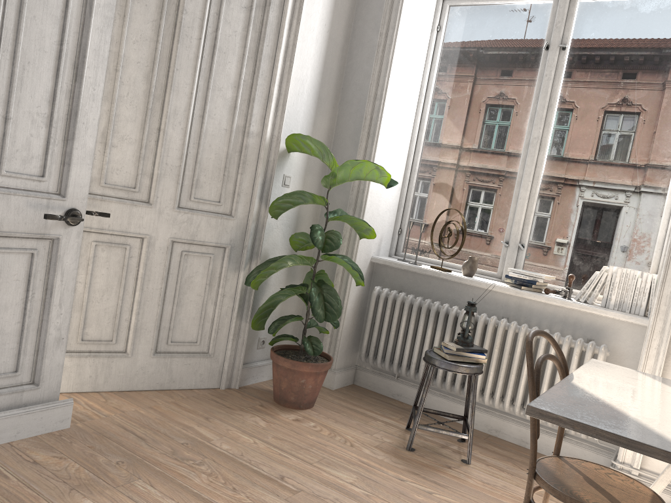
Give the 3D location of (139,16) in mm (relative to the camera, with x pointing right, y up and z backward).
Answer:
(-1020, 1247, -3019)

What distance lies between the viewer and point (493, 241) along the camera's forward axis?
155 inches

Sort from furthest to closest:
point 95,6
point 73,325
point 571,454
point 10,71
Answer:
point 571,454 → point 73,325 → point 95,6 → point 10,71

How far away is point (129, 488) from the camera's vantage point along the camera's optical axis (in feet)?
7.55

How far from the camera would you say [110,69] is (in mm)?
2987

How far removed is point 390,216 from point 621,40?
1.82m

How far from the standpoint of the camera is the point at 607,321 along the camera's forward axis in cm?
334

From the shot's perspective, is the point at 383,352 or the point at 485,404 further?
the point at 383,352

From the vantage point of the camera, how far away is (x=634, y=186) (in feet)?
11.5

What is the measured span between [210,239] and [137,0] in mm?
1323

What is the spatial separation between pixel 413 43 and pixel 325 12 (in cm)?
66

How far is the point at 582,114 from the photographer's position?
144 inches

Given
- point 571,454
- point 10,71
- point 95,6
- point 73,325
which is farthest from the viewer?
point 571,454

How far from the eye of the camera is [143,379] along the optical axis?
3.34 m

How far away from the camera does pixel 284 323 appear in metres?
3.44

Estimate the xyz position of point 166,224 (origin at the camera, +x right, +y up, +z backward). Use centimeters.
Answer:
(-95, 18, -326)

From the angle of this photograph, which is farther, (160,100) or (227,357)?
(227,357)

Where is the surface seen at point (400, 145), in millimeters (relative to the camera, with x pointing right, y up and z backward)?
(465, 791, -4146)

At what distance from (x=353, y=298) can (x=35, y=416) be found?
2091 millimetres

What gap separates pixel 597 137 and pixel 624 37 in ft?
2.03

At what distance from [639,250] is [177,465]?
2.84 m

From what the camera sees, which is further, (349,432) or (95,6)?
(349,432)

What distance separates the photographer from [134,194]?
10.4ft
